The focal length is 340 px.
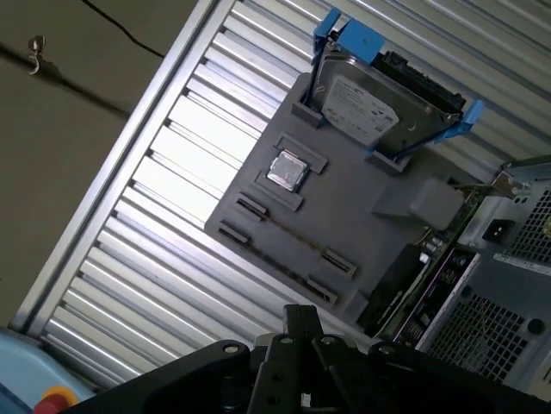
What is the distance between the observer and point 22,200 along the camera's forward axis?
1166 millimetres

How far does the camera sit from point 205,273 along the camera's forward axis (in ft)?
1.243

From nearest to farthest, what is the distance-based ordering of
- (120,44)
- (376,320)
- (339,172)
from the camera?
(376,320) → (339,172) → (120,44)

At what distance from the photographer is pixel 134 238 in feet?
1.249

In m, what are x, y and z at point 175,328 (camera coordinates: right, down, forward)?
(-0.113, 0.132, 0.381)

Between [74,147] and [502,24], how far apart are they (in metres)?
1.215

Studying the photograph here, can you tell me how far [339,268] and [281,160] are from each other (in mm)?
126

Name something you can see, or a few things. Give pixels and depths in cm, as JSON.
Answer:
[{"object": "grey tray", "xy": [362, 216], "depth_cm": 36.6}]

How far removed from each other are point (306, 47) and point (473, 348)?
0.326 m

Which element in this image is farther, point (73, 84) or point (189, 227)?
point (73, 84)

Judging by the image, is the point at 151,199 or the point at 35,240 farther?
the point at 35,240

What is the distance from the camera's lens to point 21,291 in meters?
1.166

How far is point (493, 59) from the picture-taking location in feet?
1.201

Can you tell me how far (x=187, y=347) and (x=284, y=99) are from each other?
294 mm

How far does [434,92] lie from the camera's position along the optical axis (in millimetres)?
216

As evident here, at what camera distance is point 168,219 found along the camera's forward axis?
1.242 ft

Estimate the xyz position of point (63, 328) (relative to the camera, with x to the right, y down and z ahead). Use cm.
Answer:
(-24.4, 13.4, 38.5)

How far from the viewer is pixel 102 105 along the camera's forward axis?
1.138m
